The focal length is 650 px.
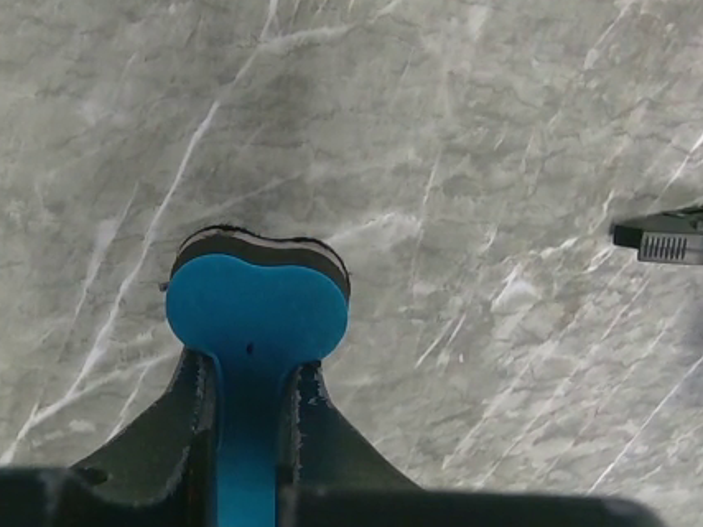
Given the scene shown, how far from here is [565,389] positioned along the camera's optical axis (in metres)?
0.320

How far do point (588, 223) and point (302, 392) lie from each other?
20.6cm

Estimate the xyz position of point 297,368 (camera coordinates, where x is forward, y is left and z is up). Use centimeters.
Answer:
(12.6, 1.1, -2.1)

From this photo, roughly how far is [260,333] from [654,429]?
311 mm

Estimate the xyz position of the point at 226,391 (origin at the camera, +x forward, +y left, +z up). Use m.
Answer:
(0.126, 0.025, -0.025)

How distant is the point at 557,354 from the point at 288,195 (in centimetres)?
16.0

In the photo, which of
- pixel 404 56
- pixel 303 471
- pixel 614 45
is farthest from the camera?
pixel 614 45

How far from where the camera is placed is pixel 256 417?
12.9 centimetres

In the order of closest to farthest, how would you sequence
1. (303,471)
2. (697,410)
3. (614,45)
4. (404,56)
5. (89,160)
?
(303,471), (89,160), (404,56), (614,45), (697,410)

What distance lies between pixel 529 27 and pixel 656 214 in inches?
4.45

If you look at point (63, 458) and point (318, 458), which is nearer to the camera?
point (318, 458)

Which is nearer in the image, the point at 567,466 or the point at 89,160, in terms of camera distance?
the point at 89,160

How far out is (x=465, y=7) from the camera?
0.222 m

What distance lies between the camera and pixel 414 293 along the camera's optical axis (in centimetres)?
25.9

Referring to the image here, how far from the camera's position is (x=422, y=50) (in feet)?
0.726

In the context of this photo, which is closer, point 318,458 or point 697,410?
point 318,458

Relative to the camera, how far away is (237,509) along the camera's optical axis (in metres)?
0.139

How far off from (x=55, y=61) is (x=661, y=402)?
33.4 centimetres

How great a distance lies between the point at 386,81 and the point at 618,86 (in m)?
0.102

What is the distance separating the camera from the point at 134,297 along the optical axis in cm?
21.0

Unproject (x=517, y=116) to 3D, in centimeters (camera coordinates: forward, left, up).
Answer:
(24.8, -6.1, 5.5)

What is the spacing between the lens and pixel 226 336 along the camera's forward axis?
12.4 centimetres

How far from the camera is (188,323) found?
124mm
